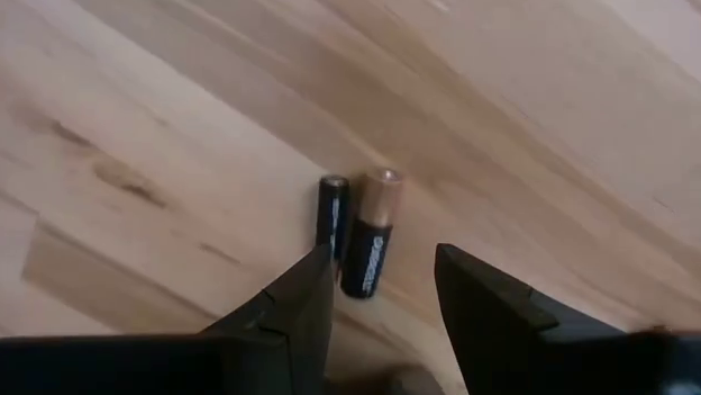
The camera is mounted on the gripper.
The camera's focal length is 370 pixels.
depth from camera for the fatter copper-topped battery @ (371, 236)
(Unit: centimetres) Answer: 13
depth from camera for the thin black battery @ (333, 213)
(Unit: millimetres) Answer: 132
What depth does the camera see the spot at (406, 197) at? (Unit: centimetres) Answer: 13
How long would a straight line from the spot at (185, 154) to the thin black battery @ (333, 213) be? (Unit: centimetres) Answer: 6
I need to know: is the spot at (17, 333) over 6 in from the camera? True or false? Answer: True.
